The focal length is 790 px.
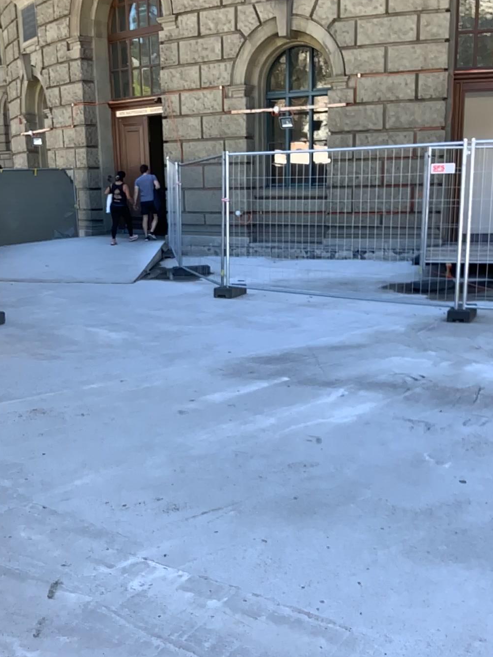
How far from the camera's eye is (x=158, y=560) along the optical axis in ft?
9.90

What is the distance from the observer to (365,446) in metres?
4.46

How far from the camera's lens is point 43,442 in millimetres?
4497

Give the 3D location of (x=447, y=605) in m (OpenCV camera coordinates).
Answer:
(0.69, 0.95, 2.67)

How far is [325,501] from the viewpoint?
12.0 ft

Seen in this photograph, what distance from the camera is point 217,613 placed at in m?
2.62

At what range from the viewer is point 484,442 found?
14.6ft

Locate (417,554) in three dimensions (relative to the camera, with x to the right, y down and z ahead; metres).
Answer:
(0.67, 0.88, 3.08)

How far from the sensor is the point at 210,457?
14.0 feet

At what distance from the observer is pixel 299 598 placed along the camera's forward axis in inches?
107

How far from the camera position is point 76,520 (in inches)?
134

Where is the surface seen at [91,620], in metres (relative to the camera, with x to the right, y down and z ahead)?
(-0.51, 0.96, 2.57)
